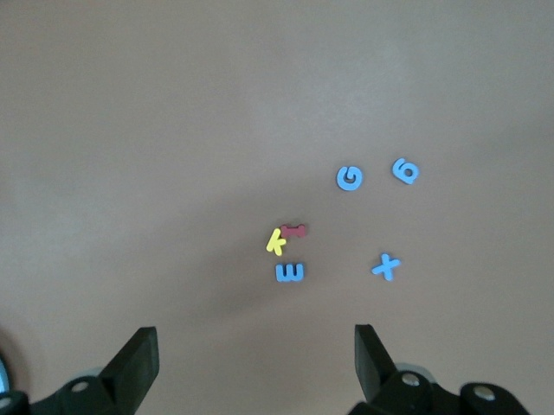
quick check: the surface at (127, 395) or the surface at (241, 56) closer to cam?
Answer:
The surface at (127, 395).
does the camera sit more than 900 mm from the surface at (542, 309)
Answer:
No.
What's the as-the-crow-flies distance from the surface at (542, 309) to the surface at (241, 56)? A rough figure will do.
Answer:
519 mm.
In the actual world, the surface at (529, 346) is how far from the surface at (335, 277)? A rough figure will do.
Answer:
285 mm.
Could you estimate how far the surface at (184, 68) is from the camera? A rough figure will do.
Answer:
424 mm.
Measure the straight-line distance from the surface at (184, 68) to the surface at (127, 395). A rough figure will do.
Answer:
396 mm.
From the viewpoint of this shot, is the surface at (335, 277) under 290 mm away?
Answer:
No.
